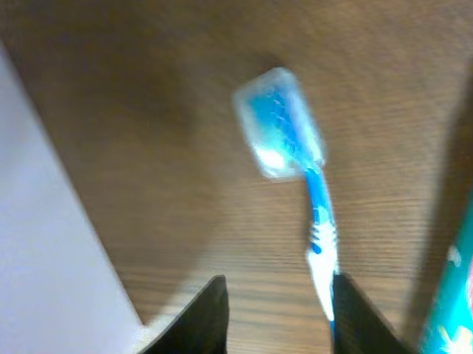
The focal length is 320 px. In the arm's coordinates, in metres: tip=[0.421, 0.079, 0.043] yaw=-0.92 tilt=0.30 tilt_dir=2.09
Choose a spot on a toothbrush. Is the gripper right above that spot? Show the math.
Toothbrush: at (284, 139)
Where the gripper would land: (306, 212)
Error right in the picture ~ -0.006 m
Error up in the picture ~ 0.036 m
Picture right, in the arm's axes = (cos(yaw), sin(yaw)) = (cos(-0.92), sin(-0.92)) = (0.606, -0.796)
Picture up, in the arm's axes = (-sin(yaw), cos(yaw)) = (0.796, 0.606)
Move = error right * picture right + error up * picture up = -0.006 * (0.606, -0.796) + 0.036 * (0.796, 0.606) = (0.025, 0.027) m
New position = tip + move = (0.421, 0.079) + (0.025, 0.027) = (0.446, 0.106) m
Length of the move = sqrt(0.025**2 + 0.027**2) = 0.037 m
Lined up (within 0.02 m)? 0.037 >= 0.02, so no
